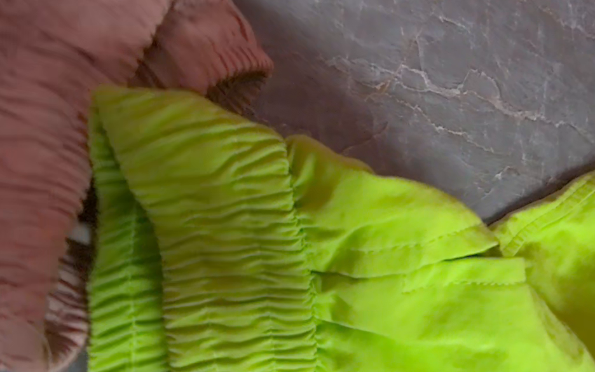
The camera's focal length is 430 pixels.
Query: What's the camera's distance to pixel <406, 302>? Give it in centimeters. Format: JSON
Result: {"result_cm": 12.2}
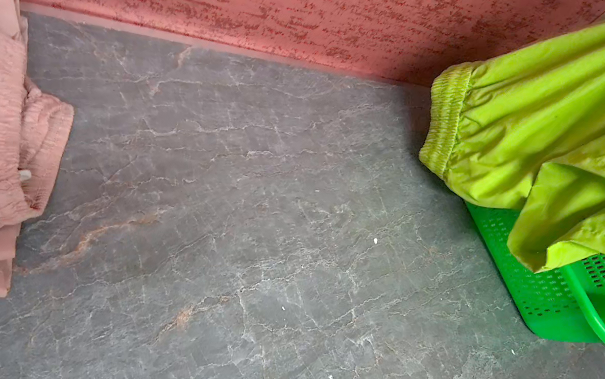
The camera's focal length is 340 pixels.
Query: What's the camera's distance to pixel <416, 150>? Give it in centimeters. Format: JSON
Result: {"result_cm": 62.3}
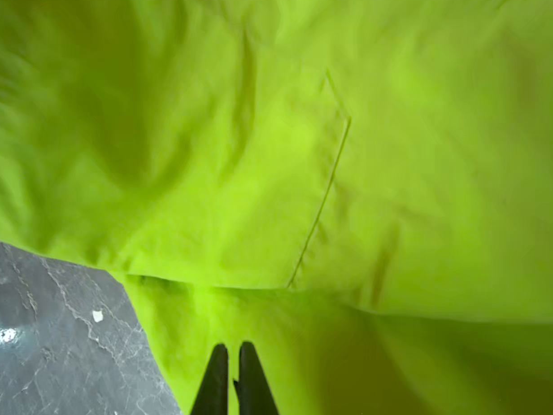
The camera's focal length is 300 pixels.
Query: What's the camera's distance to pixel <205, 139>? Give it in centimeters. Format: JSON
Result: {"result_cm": 12.7}
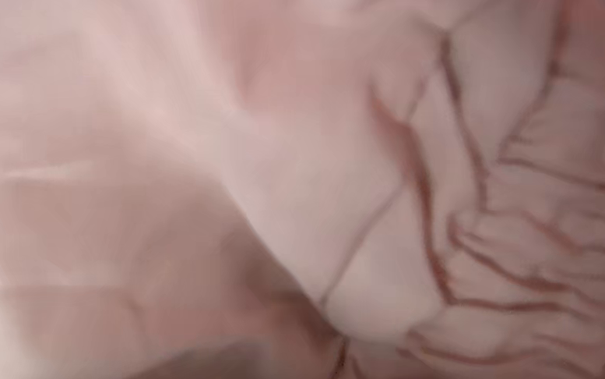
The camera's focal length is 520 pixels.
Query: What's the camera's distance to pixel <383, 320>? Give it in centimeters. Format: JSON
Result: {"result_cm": 9.0}
